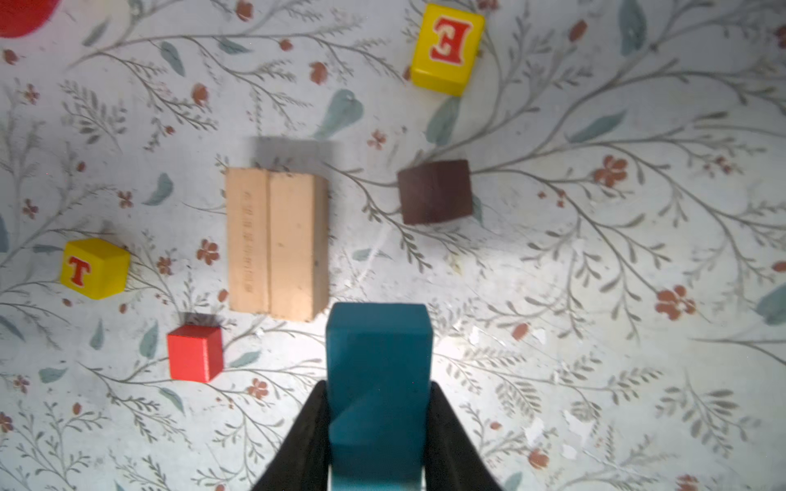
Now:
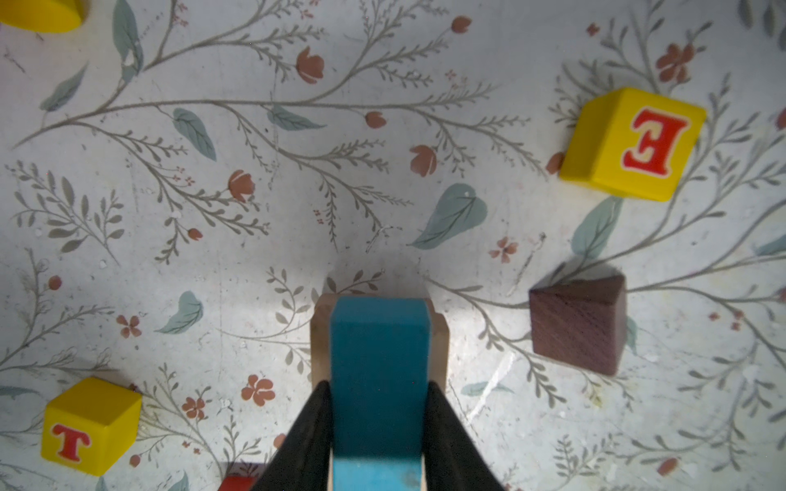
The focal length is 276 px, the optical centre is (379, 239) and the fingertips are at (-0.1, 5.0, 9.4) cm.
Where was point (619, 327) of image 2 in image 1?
[463, 196]
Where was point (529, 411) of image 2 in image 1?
[404, 275]
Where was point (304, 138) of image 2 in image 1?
[240, 60]
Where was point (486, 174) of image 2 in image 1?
[362, 82]
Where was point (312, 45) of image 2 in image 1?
out of view
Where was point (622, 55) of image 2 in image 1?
out of view
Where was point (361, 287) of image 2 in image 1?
[279, 169]
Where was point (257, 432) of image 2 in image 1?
[207, 287]
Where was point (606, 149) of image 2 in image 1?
[419, 47]
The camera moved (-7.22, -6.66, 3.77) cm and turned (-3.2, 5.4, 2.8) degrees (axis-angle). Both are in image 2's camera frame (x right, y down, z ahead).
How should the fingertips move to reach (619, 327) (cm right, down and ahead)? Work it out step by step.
Same point in image 1: (463, 196)
Lens distortion: small
Without the rotation = (463, 196) rotated by (3.2, -5.4, -2.8) degrees = (433, 178)
Parallax in x = 433 − 619 = -186 px
Pixels from centre = 433 − 379 = 54 px
Depth = (focal length × move right − pixels from centre × move ahead) / parallax = (276 × (-7.22) − 54 × 3.77) / (-186) = (-1992.72 − 203.58) / (-186) = -2196.3 / (-186) = 11.8 cm
Right of the camera ≈ 10.4 cm
Down from the camera ≈ 3.5 cm
From the fingertips = (right, down, depth) − fingertips = (10.4, 3.5, 11.8) − (-0.1, 5.0, 9.4) = (10.5, -1.5, 2.4) cm
Between the fingers? no
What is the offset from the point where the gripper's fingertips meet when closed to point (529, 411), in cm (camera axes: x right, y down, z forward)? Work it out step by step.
Same point in image 1: (404, 275)
Lens distortion: small
Without the rotation = (404, 275) rotated by (3.2, -5.4, -2.8) degrees = (379, 259)
Parallax in y = 259 − 411 = -152 px
Pixels from centre = 259 − 239 = 20 px
Depth = (focal length × move down − pixels from centre × move ahead) / parallax = (276 × (-6.66) − 20 × 3.77) / (-152) = (-1838.16 − 75.4) / (-152) = -1913.56 / (-152) = 12.6 cm
Right of the camera ≈ 6.9 cm
Down from the camera ≈ 7.4 cm
From the fingertips = (right, down, depth) − fingertips = (6.9, 7.4, 12.6) − (-0.1, 5.0, 9.4) = (7.0, 2.4, 3.2) cm
Between the fingers? no
